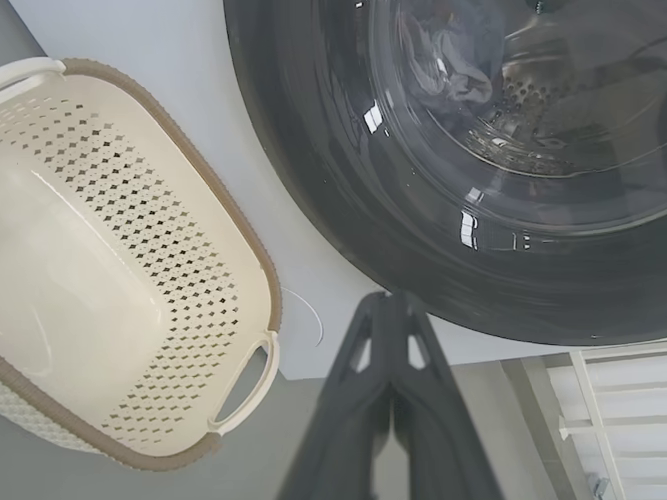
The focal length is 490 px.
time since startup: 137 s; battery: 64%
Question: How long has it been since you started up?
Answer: 137 seconds

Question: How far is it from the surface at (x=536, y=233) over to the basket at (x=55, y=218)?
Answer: Approx. 442 mm

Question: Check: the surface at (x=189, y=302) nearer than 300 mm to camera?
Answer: Nope

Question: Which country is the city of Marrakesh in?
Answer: Marrakesh is in Morocco.

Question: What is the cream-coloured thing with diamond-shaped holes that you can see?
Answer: A plastic laundry basket

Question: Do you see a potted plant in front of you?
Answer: No, there isn't one.

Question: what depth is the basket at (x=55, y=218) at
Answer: Approx. 495 mm

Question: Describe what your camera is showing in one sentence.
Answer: A cream laundry basket with a brown rim sits beside the round, dark-framed door of a white washing machine, with my gripper at the bottom of the view.

